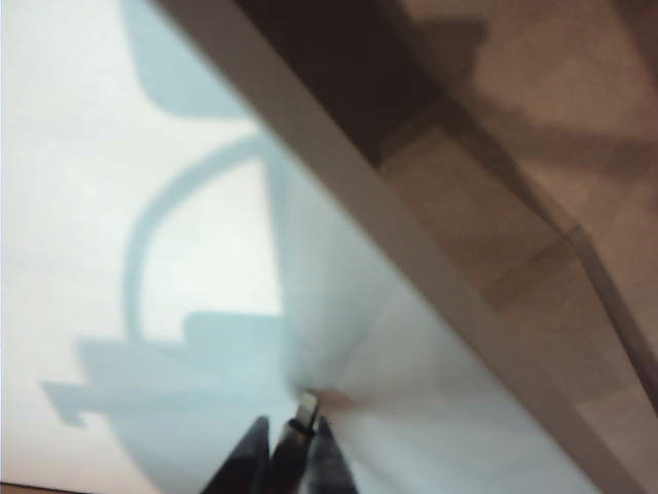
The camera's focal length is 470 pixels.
So how far away from us is pixel x=254, y=167 in this picture? I need it in cm. A rough figure will do. Say it as you would aloud.
Eight centimetres.

14 centimetres: is pixel x=78, y=297 farther than that from the camera? Reply YES or NO.
NO.

Pixel x=503, y=202 is it farther from camera than pixel x=135, y=166? Reply YES or NO.
YES.

